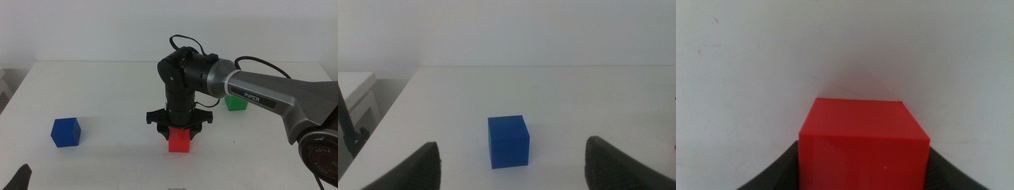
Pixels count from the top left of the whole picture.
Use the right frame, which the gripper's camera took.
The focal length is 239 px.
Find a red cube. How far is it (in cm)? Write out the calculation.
Pixel: (863, 142)
Edges: (798, 143), (929, 143)
Size in pixels = 929 - 798 = 131 px
Real size ~ 5.0 cm
Depth = focal length * real size / size in pixels = 239 * 5.0 / 131 = 9.1 cm
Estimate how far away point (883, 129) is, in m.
0.097
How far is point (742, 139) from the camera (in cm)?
14.8
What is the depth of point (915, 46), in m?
0.131
